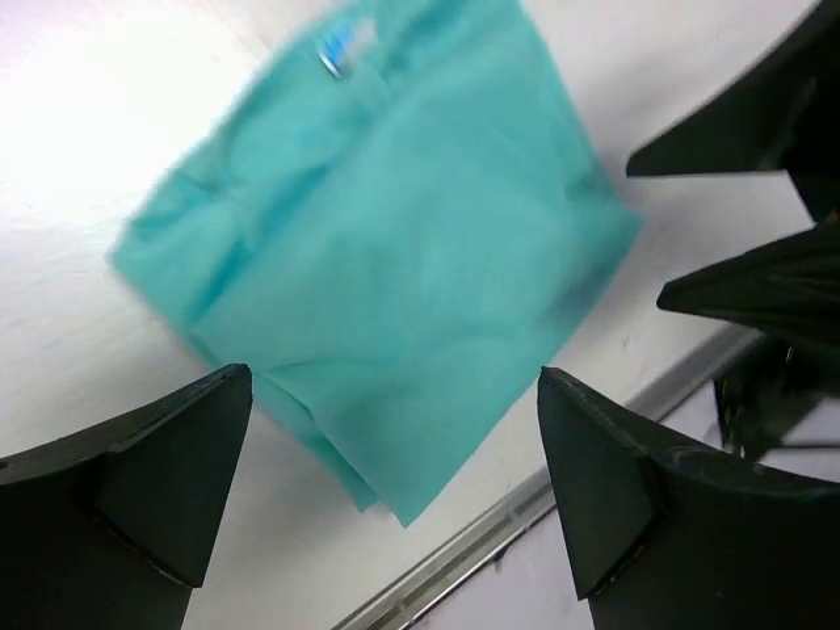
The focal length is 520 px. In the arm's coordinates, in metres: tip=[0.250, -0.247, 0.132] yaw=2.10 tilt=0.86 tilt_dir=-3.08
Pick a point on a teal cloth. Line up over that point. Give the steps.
Teal cloth: at (391, 235)
Where the gripper would land: (295, 327)
Offset right in the image: about 0.050 m
Offset up in the image: about 0.044 m
Image right, in the arm's axes = (cos(yaw), sin(yaw)) = (cos(2.10), sin(2.10)) = (-0.505, 0.863)
Image up, in the arm's axes = (-sin(yaw), cos(yaw)) = (-0.863, -0.505)
Move = offset right * image right + offset up * image up = 0.050 * (-0.505, 0.863) + 0.044 * (-0.863, -0.505) = (-0.063, 0.021) m
Goal = tip + move = (0.250, -0.247) + (-0.063, 0.021) = (0.187, -0.226) m
Distance to move = sqrt((-0.063)^2 + 0.021^2) = 0.066 m
Lined up to begin with (within 0.02 m)? 0.066 >= 0.02, so no
